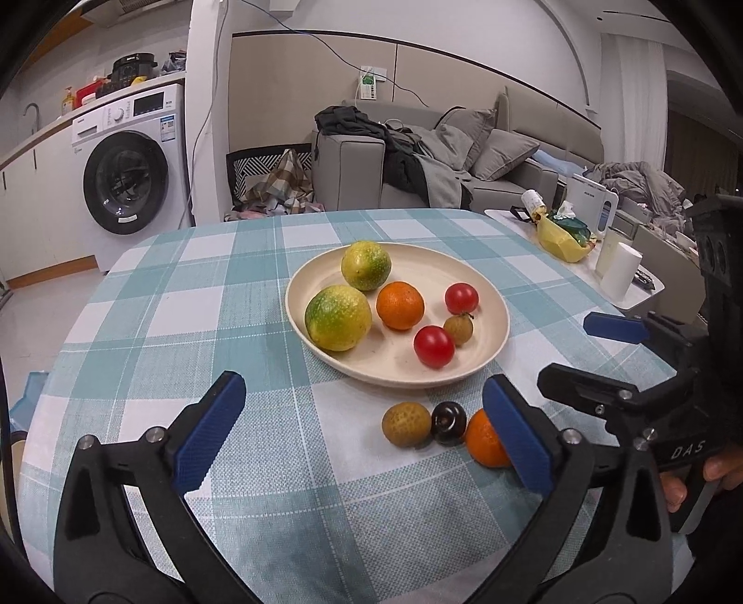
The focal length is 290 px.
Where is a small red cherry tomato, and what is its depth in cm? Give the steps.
Position in the image: (434, 344)
Edge pixels: (419, 359), (448, 334)
Size in the image = √((448 - 419)² + (359 - 334)²) = 38 px
Real size ≈ 2.7 cm
Distance from the camera = focal length · real size / size in the image = 290 · 2.7 / 38 = 20.6 cm
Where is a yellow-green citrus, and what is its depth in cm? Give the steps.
Position in the image: (339, 315)
Edge pixels: (313, 342), (362, 293)
Size in the image = √((362 - 313)² + (342 - 293)²) = 69 px
Real size ≈ 4.8 cm
Distance from the camera = focal length · real size / size in the image = 290 · 4.8 / 69 = 20.2 cm
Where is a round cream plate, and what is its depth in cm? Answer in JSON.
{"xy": [383, 359], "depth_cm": 21.2}
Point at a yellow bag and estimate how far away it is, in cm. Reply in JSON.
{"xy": [556, 239], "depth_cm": 59.8}
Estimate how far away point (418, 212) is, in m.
0.52
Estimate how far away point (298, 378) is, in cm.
19.6
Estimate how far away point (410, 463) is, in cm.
14.6
